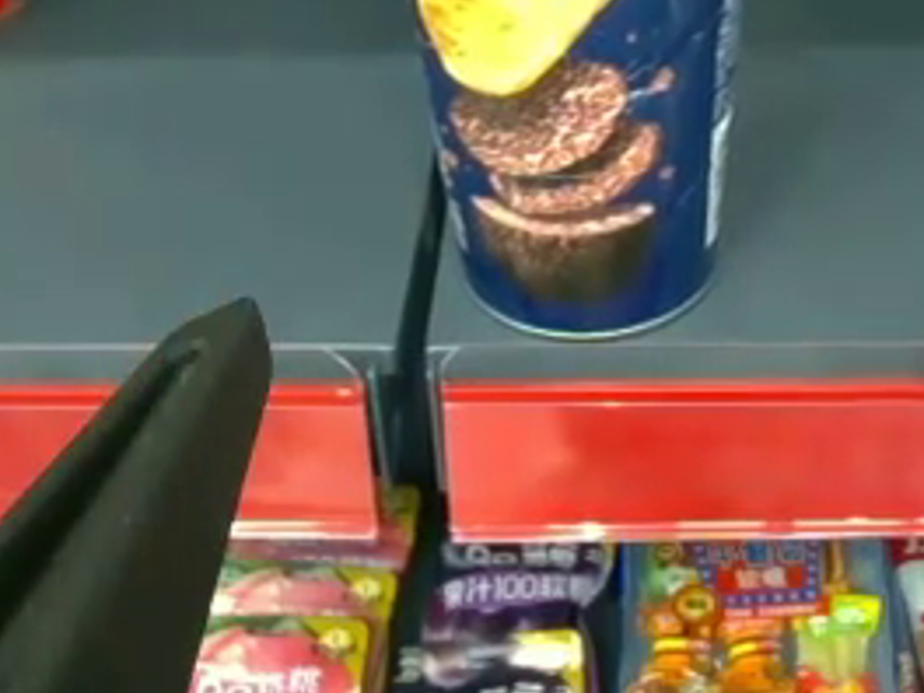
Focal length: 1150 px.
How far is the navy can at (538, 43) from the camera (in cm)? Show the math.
Actual size ≈ 6.3 cm
Opposite edges: (425, 43), (733, 43)
Size in the image = 733 − 425 = 308 px
Distance from the camera = focal length × actual size ÷ size in the image = 1150 × 6.3 ÷ 308 = 23.5 cm
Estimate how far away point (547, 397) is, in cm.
27.1
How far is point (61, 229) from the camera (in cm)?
31.9
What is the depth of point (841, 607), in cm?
65.7
